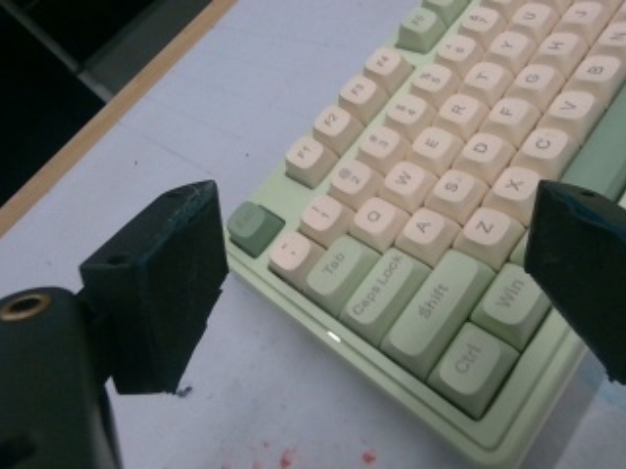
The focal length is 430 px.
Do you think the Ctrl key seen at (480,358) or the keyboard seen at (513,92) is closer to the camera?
the Ctrl key
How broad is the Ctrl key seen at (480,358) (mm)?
17 mm
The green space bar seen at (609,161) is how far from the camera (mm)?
136 mm
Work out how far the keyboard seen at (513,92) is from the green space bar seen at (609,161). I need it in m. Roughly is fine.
0.05 m
